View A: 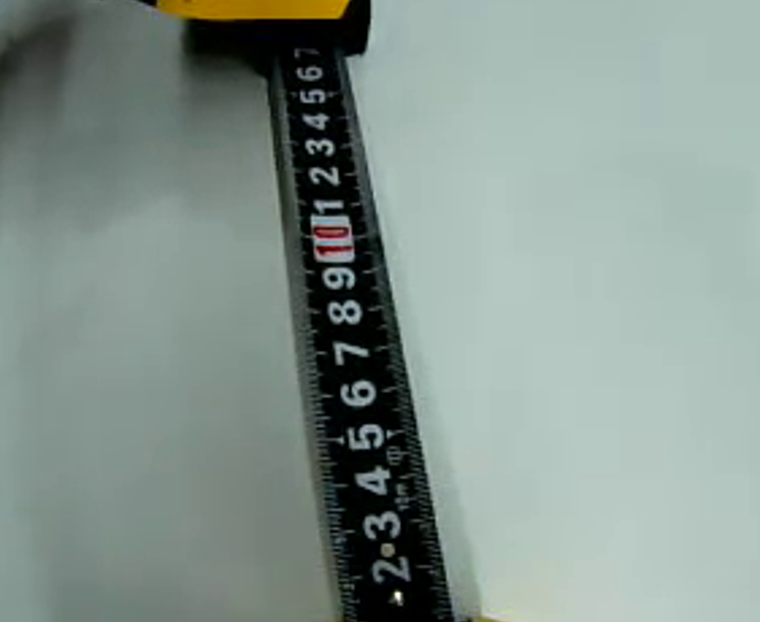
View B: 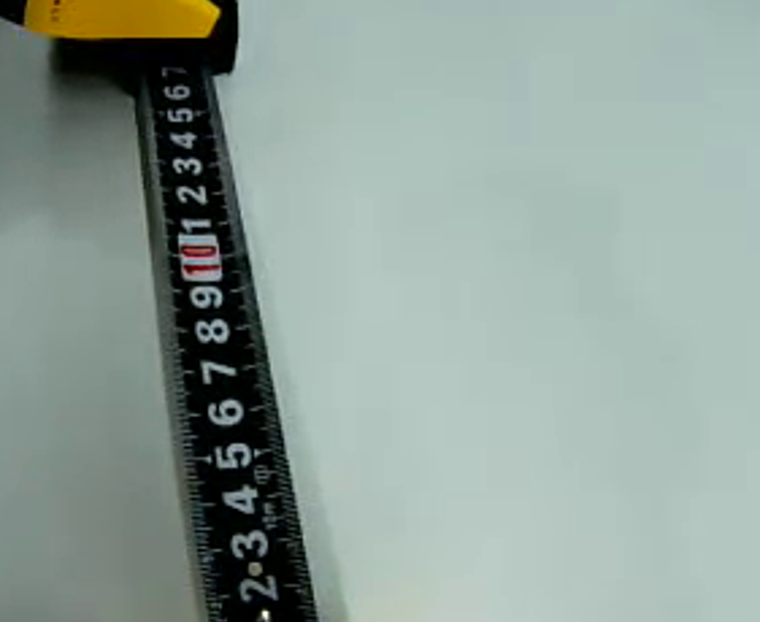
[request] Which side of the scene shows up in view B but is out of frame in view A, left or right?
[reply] Right.
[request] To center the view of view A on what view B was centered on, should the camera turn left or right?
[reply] Right.
